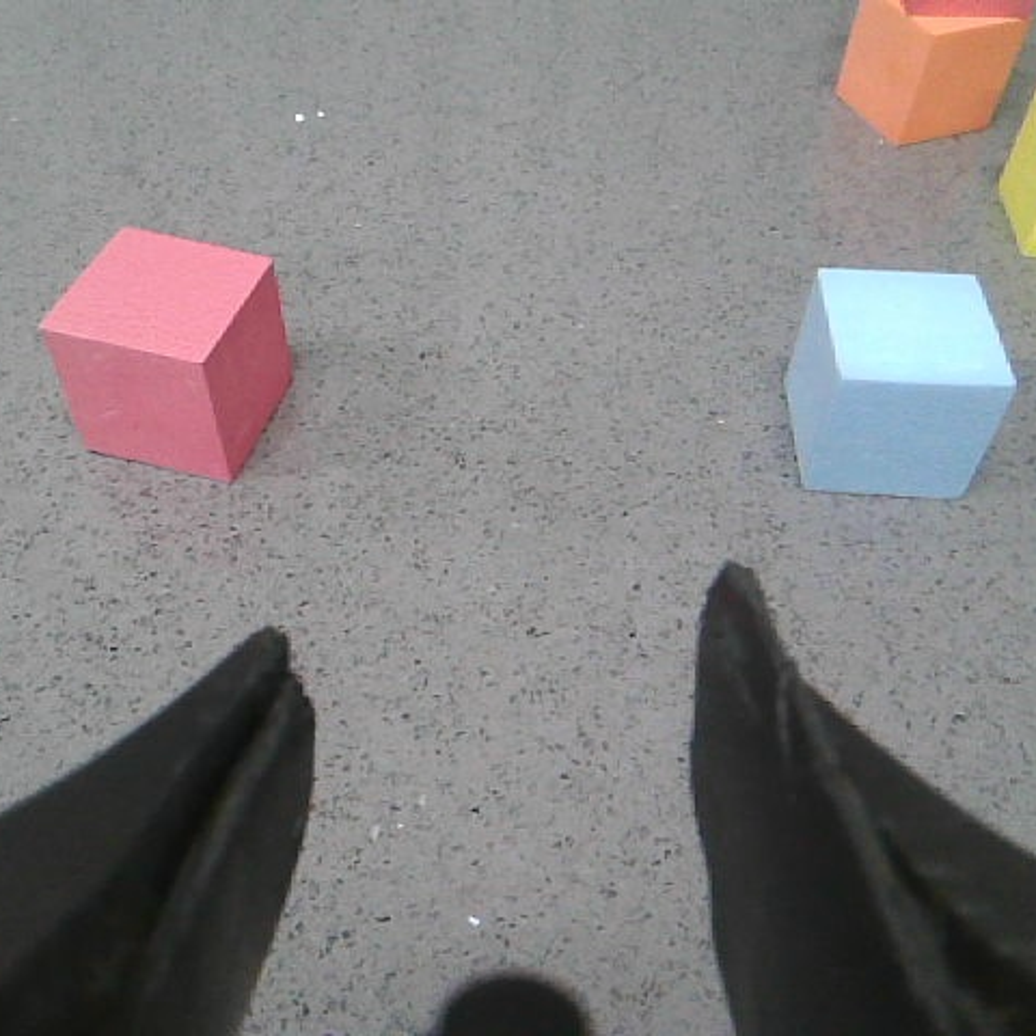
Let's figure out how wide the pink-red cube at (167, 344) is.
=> Close to 9.4 centimeters.
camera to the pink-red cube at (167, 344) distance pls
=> It's roughly 35.5 centimeters from the lens.
